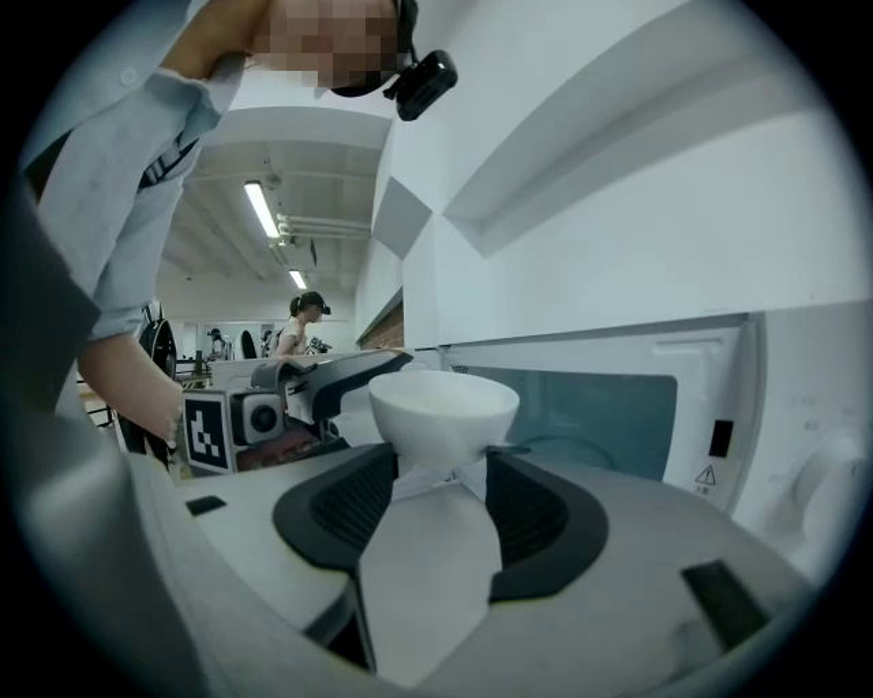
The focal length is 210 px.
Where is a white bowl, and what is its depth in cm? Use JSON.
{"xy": [438, 417], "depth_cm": 10.0}
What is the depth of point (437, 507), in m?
0.262
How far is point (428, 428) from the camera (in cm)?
10.1
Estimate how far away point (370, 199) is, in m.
2.339
